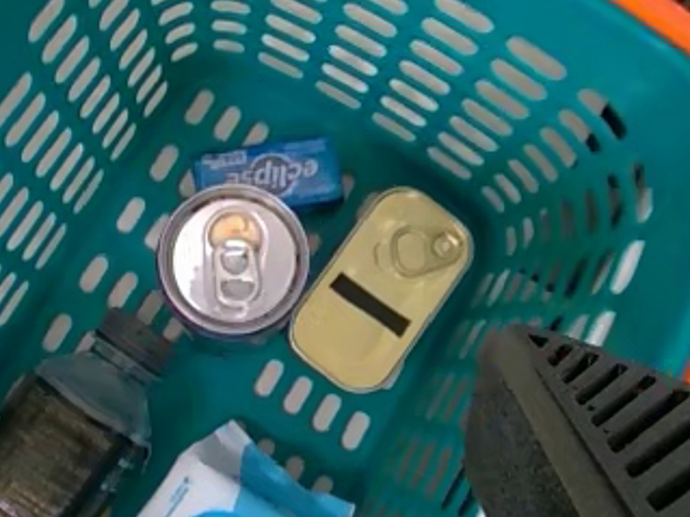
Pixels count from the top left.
Estimate the true distance between the surface at (76,364) and the surface at (130,74). Report lengths in centimetres. Roughly is fine. Write numbers in words.
fourteen centimetres
Depth reading at the surface at (388,277) in centimetres? Roughly is fine. Write numbers in words.
forty-two centimetres
Which is closer to where the photo was taken from, the surface at (9,122) or the surface at (130,74)?
the surface at (9,122)
closer to camera: the surface at (587,362) or the surface at (31,258)?
the surface at (587,362)
At what distance from the camera does the surface at (422,422) appear in centimetres? Roughly is fine. Write numbers in words.
forty centimetres
If you measured straight from the surface at (587,362) to the surface at (388,277) with a ruler, what would you get in centimetres? Roughly is fine. Write numbers in words.
thirty-one centimetres
